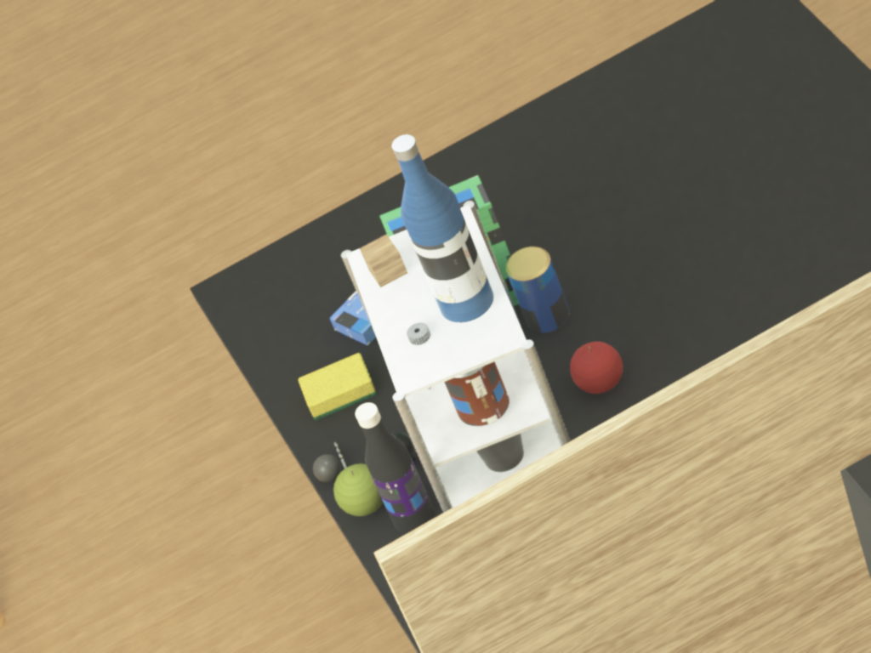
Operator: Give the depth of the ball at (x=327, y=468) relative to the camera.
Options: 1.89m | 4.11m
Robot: 4.11m
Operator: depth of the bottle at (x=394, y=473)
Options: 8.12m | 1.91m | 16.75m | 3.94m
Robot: 3.94m
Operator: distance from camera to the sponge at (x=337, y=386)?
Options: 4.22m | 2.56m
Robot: 4.22m
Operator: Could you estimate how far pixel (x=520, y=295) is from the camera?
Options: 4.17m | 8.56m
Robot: 4.17m
